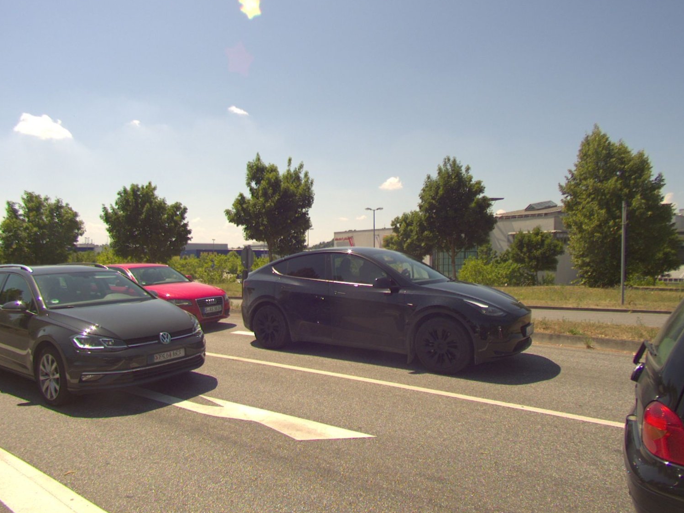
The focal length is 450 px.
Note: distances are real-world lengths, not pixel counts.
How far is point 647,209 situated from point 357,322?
23039 mm

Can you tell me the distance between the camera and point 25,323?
483 centimetres

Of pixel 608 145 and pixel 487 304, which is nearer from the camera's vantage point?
pixel 487 304

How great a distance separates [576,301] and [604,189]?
1082cm

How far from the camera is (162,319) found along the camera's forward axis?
5.03 meters

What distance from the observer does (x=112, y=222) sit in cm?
3567

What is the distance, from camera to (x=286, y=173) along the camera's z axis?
98.5 feet

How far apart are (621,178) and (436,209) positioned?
982 centimetres

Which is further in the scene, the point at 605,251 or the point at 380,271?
the point at 605,251

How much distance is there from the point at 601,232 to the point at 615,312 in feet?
38.8

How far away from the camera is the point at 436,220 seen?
29.8 m

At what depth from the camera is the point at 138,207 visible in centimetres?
3728

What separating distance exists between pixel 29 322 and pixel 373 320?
13.5ft

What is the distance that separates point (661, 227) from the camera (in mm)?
24778

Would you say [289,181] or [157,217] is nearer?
[289,181]

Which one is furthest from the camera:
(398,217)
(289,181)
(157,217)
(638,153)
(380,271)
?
(398,217)

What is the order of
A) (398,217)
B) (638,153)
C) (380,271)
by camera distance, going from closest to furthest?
(380,271)
(638,153)
(398,217)

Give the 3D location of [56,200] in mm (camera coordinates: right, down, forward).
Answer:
(-25975, -4944, 39709)

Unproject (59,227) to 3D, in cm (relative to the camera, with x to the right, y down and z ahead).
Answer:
(-2523, -248, 3907)

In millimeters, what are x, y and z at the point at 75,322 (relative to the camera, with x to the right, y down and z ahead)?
(-2797, 672, 4591)

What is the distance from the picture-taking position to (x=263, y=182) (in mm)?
28566

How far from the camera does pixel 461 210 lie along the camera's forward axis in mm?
29983

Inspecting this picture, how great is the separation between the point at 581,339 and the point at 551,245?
36.1 m
